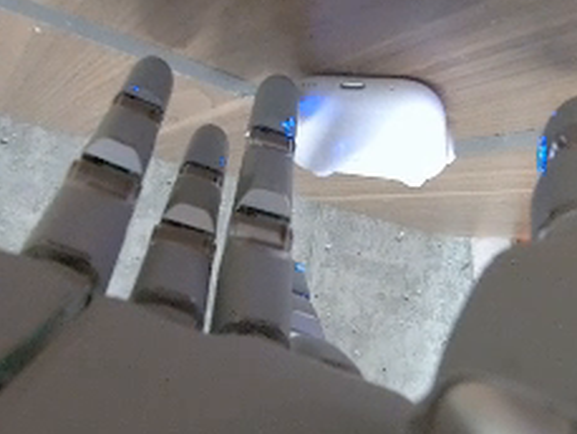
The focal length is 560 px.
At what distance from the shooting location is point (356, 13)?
0.146 m

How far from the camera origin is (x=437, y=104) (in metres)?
0.182

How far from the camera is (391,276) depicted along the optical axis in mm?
552

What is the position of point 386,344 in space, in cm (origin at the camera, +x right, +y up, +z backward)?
(9.8, -11.5, -54.9)

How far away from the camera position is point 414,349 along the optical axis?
569 mm

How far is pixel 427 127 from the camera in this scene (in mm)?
183

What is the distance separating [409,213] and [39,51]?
0.318 meters

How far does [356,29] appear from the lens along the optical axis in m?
0.155

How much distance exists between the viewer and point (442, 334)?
0.587 m

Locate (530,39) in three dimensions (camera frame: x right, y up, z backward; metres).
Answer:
(0.063, 0.043, -0.142)

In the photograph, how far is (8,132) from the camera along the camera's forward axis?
0.379 meters

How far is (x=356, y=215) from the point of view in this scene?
53.2 cm

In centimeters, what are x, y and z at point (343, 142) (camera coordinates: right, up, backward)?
(2.0, 2.4, -19.2)
